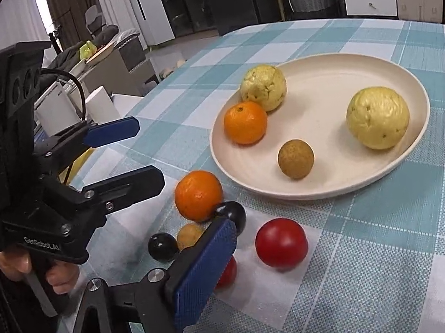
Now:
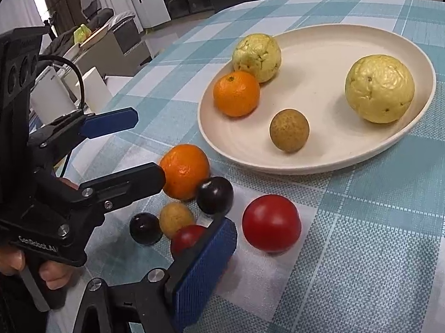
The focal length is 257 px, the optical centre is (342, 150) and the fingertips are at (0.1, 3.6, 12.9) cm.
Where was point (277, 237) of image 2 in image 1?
[286, 255]
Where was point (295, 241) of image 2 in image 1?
[303, 259]
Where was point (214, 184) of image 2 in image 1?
[228, 208]
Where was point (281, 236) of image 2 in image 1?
[290, 255]
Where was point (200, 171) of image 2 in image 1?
[214, 196]
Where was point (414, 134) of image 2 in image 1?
[410, 160]
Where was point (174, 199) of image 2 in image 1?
[190, 221]
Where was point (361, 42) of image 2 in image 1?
[360, 71]
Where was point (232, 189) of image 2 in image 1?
[244, 212]
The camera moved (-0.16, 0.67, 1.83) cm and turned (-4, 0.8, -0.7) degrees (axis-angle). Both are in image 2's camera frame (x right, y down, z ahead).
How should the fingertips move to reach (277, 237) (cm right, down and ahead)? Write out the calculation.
Match in image 1: (286, 255)
Lens distortion: too large to triangulate
Estimated depth ≈ 12.3 cm
Right of the camera ≈ -3.3 cm
Down from the camera ≈ 4.4 cm
From the fingertips = (right, down, depth) − fingertips = (-3.3, 4.4, 12.3) − (0.1, 3.6, 12.9) = (-3.4, 0.8, -0.6) cm
Would the fingertips close on that exact spot? maybe
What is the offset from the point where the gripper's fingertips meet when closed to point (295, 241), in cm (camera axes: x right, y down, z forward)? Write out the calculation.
Match in image 1: (303, 259)
Lens distortion: small
With the camera's turn undone = (303, 259) rotated by (4, -0.8, 0.7) degrees = (299, 238)
Shift in x = 299 − 295 = 4 px, too small to triangulate
Estimated depth ≈ 13.1 cm
Right of the camera ≈ -2.5 cm
Down from the camera ≈ 5.0 cm
From the fingertips = (right, down, depth) − fingertips = (-2.5, 5.0, 13.1) − (0.1, 3.6, 12.9) = (-2.6, 1.4, 0.2) cm
Would the fingertips close on that exact spot? maybe
